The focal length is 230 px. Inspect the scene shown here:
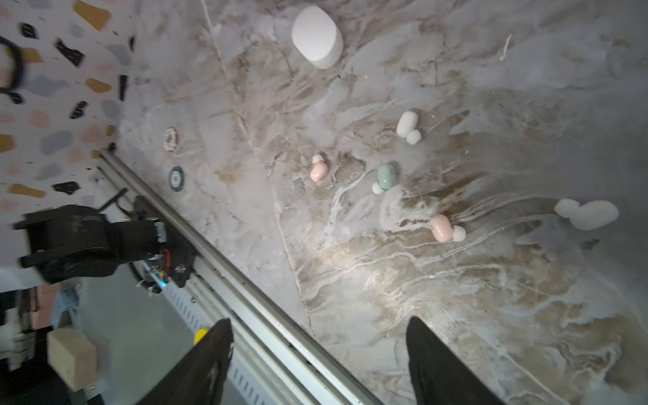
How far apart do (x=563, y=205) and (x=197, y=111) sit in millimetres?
437

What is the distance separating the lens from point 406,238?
21.0 cm

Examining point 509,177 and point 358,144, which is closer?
point 509,177

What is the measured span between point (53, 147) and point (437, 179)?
729 millimetres

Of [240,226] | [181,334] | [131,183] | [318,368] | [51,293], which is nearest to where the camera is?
[318,368]

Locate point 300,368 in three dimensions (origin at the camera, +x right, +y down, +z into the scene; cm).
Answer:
(-2.2, 18.4, 26.4)

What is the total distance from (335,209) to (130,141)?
1.591ft

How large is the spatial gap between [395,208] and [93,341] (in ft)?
2.53

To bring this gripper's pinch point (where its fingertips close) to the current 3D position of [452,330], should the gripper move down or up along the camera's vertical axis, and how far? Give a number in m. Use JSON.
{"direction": "down", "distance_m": 0.054}

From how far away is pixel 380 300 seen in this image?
222mm

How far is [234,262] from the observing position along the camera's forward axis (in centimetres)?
32.1

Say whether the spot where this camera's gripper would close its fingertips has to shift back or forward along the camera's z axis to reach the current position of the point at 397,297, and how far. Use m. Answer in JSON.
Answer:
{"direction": "forward", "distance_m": 0.120}

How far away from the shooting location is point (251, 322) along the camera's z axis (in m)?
0.30

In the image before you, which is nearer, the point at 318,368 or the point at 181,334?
the point at 318,368

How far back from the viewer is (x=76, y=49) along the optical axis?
449 mm

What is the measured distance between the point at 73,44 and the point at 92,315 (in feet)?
1.86

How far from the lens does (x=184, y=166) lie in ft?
1.24

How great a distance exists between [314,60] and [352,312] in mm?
245

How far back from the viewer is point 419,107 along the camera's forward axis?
0.671 feet

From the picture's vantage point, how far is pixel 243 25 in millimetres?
311

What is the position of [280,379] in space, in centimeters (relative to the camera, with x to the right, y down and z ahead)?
(-4.7, 20.6, 27.8)

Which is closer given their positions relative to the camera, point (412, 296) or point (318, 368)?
point (412, 296)

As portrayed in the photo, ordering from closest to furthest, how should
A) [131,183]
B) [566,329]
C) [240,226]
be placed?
[566,329] < [240,226] < [131,183]

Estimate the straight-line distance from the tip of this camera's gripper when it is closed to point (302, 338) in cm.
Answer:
20.1

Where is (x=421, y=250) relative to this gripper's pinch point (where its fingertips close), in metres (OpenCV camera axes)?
(0.093, -0.008, 0.110)

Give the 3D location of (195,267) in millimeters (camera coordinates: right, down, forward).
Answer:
(-199, 100, 362)

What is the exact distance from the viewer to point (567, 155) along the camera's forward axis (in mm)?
158
